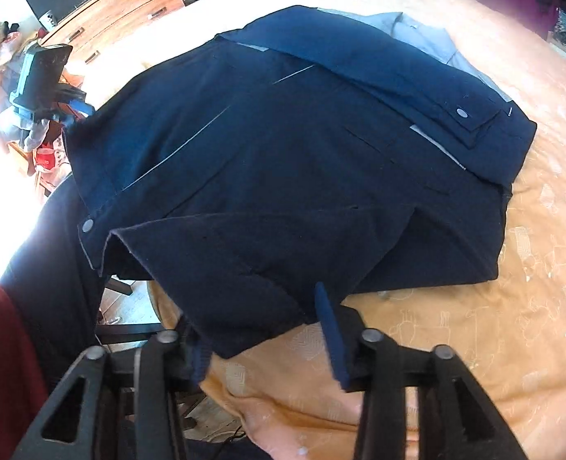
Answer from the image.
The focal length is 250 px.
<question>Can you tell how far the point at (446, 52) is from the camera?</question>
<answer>About 28.1 centimetres</answer>
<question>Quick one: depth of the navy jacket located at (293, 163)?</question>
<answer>About 23.3 centimetres</answer>
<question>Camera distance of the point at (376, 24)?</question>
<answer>About 32.5 centimetres</answer>
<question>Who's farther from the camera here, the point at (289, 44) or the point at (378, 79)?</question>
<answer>The point at (289, 44)</answer>
